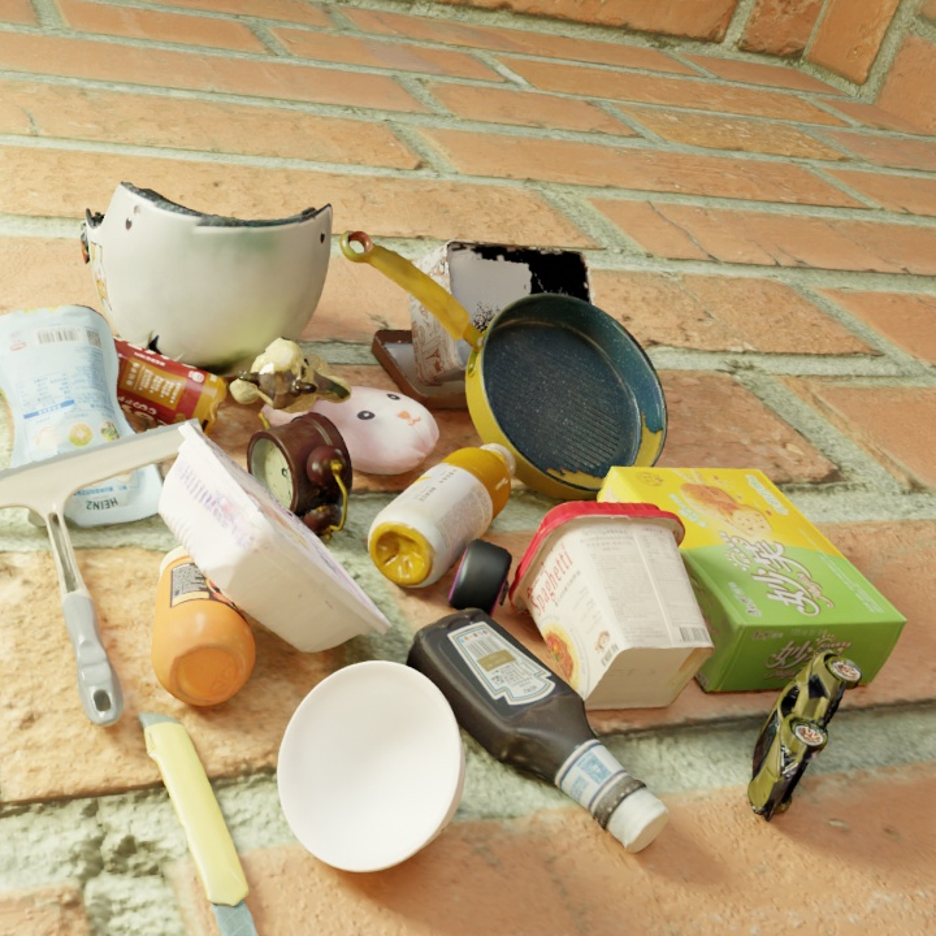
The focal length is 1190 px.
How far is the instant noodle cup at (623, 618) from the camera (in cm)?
86.1
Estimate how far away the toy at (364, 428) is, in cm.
106.7
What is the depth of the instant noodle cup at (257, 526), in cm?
80.8
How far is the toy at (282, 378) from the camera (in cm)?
101.9
